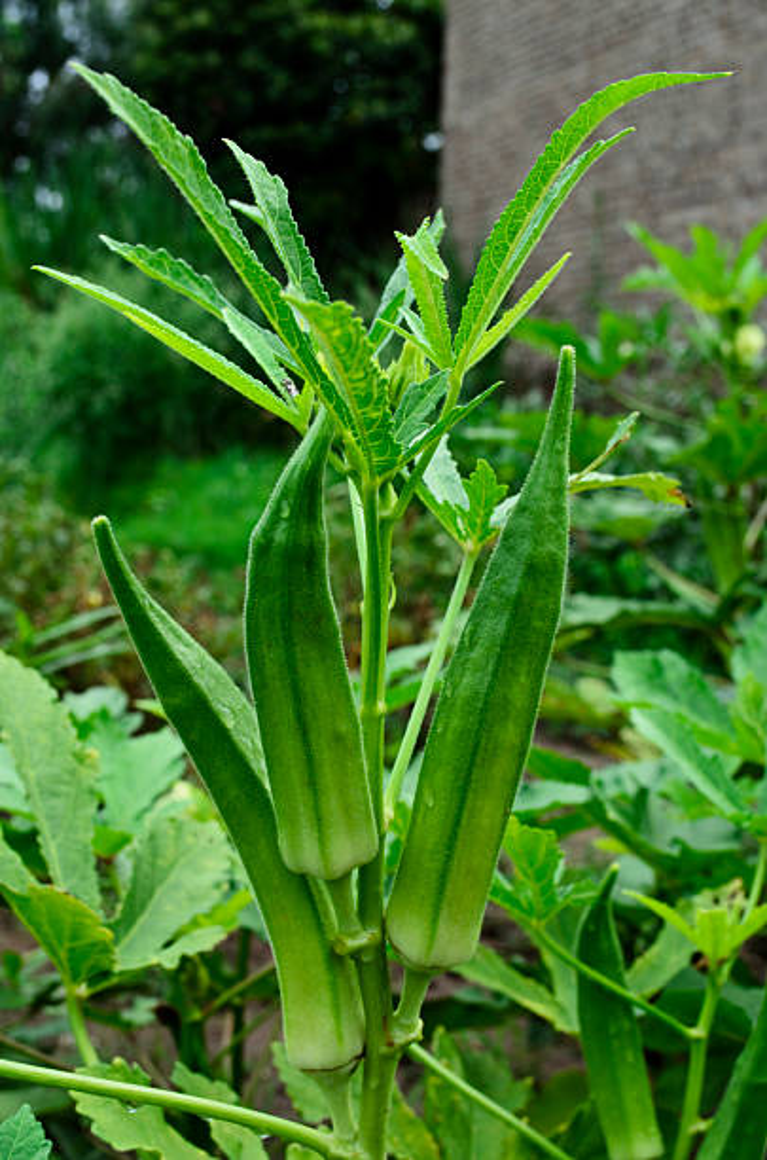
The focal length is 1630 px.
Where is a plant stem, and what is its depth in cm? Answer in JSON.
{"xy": [375, 870], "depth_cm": 38.7}
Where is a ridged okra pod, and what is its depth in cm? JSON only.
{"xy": [483, 717], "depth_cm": 38.3}
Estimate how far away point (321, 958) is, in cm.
38.0
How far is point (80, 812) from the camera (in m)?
0.490
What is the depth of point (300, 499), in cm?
37.1
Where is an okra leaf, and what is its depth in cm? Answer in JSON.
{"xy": [203, 205], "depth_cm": 35.3}
